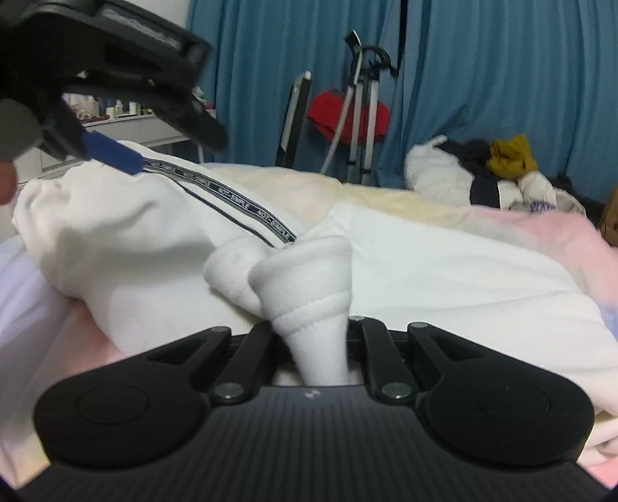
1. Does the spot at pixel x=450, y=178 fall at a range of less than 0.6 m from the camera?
No.
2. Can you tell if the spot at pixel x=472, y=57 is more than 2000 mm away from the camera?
No.
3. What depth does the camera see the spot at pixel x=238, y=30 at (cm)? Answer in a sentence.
The depth of the spot at pixel x=238, y=30 is 135.3 cm.
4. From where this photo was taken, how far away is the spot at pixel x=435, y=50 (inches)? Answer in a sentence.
In this image, the depth of the spot at pixel x=435, y=50 is roughly 45.8 in.
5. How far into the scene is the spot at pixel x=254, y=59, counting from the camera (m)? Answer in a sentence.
The camera sees the spot at pixel x=254, y=59 at a depth of 1.440 m.
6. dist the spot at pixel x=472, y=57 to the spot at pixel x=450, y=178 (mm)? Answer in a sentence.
The real-world distance between the spot at pixel x=472, y=57 and the spot at pixel x=450, y=178 is approximately 799 mm.
